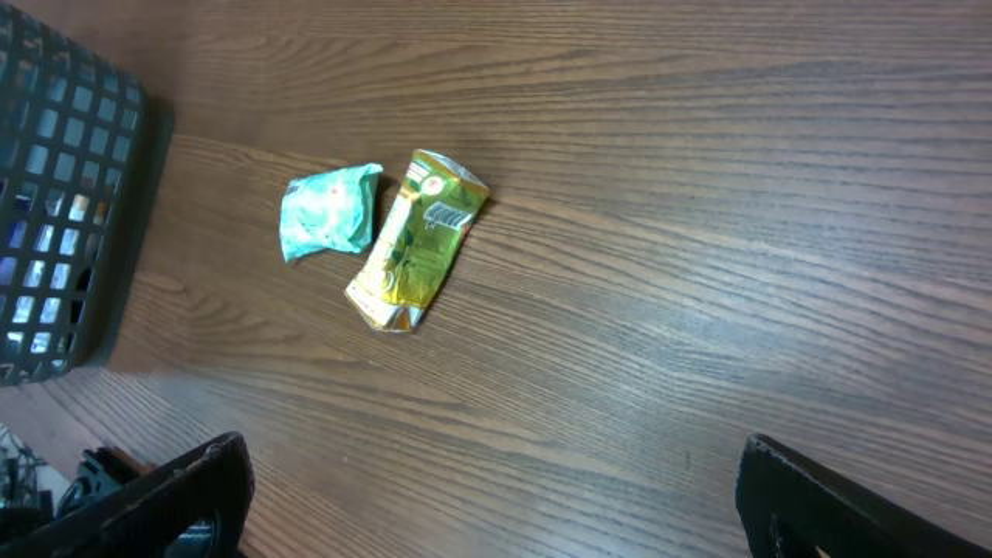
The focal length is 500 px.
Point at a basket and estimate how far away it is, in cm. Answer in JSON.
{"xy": [84, 126], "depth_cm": 51.9}
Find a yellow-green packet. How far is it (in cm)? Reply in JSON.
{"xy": [391, 292], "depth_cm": 36.6}
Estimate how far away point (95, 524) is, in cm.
6.1
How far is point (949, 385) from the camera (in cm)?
26.4
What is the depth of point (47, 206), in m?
0.502
